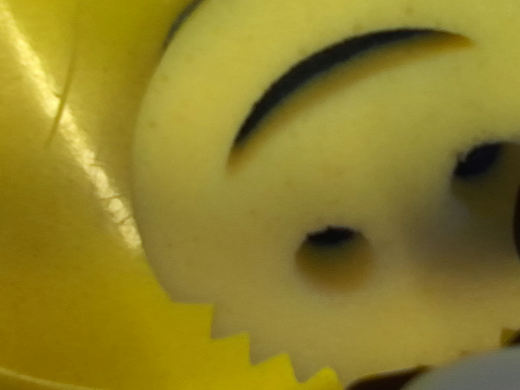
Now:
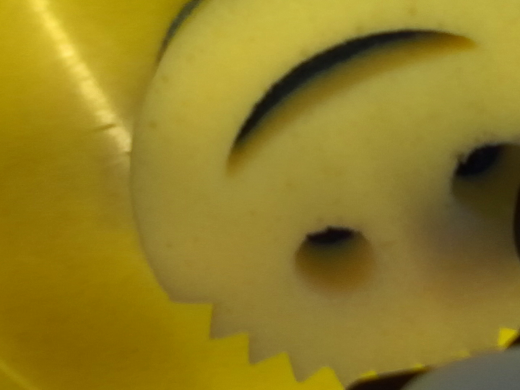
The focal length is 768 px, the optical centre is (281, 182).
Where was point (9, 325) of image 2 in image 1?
out of view
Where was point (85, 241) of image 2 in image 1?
out of view
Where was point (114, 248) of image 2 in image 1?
out of view
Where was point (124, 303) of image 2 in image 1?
out of view
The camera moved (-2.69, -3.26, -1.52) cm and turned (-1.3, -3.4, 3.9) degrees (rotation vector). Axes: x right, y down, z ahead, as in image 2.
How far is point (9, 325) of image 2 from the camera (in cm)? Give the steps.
Match in image 1: out of view, so can't triangulate
Depth by eye ≈ 20.5 cm
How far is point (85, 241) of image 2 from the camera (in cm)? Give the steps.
Match in image 1: out of view, so can't triangulate
Depth by eye ≈ 19.7 cm
